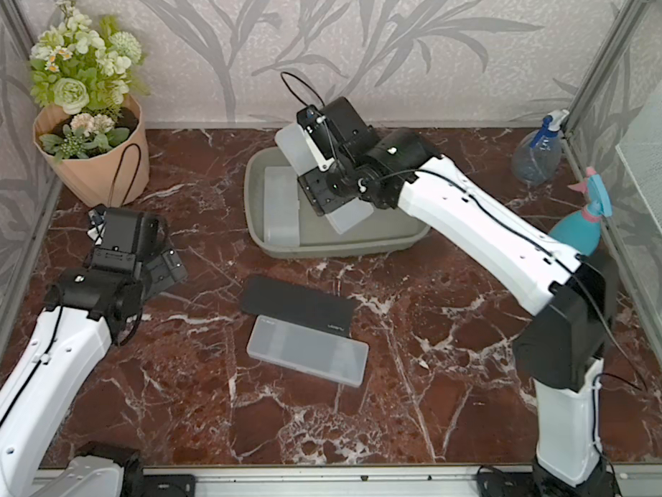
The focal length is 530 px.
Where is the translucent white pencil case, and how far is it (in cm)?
(280, 205), 106.6 cm
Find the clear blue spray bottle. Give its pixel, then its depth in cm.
(536, 161), 114.9 cm
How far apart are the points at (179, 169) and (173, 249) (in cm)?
42.1
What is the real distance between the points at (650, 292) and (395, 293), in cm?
49.7
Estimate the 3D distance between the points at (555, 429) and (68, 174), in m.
0.85
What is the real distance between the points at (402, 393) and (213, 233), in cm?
45.4
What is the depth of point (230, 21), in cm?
106.8
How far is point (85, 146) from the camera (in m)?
0.95
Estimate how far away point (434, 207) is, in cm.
55.1
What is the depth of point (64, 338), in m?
0.50
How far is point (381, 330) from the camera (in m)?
0.92
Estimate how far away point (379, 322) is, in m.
0.93
